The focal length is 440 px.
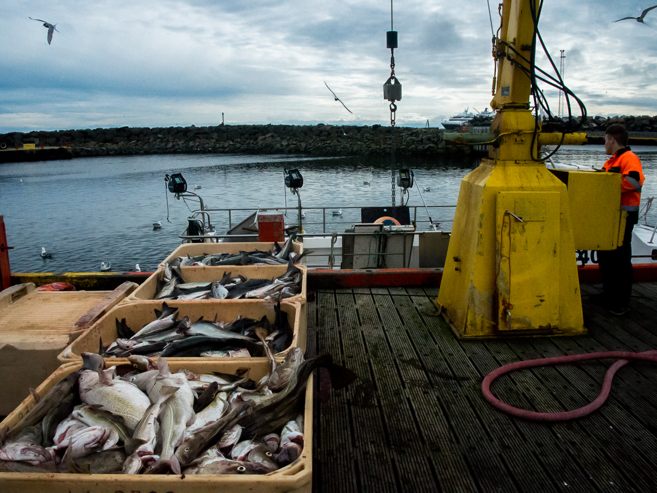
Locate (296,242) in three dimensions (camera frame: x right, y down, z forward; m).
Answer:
(-0.41, -0.05, 5.51)

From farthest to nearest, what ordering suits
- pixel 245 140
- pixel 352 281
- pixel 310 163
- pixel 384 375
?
pixel 245 140 > pixel 310 163 > pixel 352 281 > pixel 384 375

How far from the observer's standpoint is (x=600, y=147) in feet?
252

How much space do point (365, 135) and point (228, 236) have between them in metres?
60.6

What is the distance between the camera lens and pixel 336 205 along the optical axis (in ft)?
89.3

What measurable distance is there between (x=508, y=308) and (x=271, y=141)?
67883 mm

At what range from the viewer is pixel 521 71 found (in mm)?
3732

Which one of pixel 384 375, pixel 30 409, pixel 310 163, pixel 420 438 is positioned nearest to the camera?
pixel 30 409

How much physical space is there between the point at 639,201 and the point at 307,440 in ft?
12.4

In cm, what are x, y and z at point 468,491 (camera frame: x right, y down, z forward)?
(74, 129, 230)

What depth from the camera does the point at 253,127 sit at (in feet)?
245

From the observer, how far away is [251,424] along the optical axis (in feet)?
6.59

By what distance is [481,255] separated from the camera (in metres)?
3.82

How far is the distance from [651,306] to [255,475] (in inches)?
187

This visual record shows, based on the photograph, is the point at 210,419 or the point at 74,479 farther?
the point at 210,419

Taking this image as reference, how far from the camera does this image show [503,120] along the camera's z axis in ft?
12.6

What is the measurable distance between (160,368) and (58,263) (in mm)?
18356

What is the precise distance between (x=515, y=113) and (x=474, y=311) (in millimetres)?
1779

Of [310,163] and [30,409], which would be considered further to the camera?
[310,163]

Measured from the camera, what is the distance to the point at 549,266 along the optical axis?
12.3 feet

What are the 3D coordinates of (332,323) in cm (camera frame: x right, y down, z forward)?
(4, 78, 441)

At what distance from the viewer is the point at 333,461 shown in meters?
2.54

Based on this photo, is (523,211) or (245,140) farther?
(245,140)
